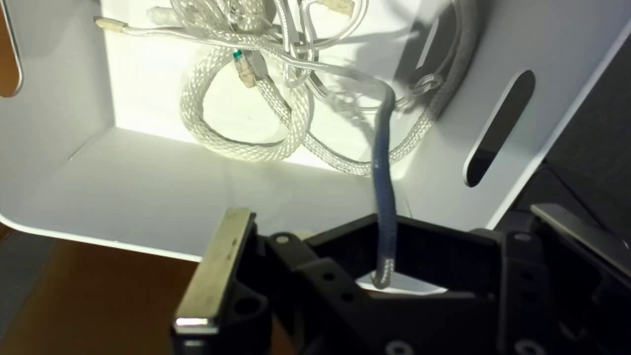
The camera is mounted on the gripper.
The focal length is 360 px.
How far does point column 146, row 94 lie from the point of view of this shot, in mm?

396 mm.

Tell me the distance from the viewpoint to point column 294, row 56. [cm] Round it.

35 cm.

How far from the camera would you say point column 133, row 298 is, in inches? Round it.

14 in.

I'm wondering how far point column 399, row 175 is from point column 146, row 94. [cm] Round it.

30 cm.

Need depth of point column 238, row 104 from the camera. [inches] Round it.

16 in.

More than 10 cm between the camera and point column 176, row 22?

Yes.

